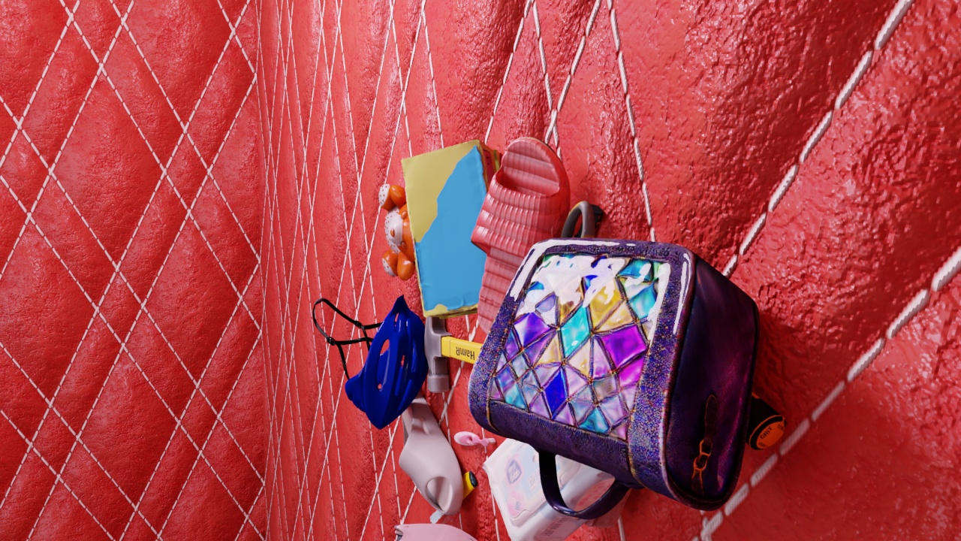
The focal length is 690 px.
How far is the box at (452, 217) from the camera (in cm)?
92.2
